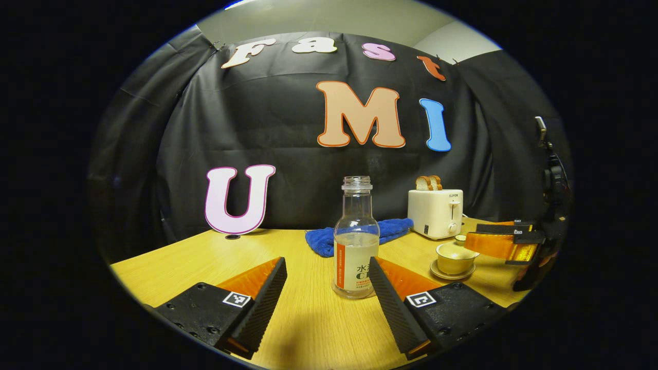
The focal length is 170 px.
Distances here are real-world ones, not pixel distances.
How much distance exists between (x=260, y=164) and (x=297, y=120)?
0.23 m

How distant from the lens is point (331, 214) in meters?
0.58

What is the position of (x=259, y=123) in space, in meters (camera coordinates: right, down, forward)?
(-0.263, -0.287, 0.539)

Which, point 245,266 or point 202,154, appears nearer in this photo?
point 245,266

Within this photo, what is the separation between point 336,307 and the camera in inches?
6.34

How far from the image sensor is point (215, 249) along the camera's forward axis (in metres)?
0.33

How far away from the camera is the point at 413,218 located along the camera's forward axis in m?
0.51

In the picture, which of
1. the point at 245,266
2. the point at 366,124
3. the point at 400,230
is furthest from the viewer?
the point at 366,124

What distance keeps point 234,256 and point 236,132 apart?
510mm

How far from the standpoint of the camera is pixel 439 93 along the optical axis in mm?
554

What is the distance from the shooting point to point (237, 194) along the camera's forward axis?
1.801 feet

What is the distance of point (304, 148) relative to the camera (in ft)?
1.81

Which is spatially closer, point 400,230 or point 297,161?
point 400,230

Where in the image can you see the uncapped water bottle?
[355,241]

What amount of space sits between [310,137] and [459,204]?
0.53 metres

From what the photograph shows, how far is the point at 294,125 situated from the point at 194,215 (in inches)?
23.99

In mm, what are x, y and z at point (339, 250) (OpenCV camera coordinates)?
(12, 82, 182)

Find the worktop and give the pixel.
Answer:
(308, 328)

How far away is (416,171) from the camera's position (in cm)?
59.3
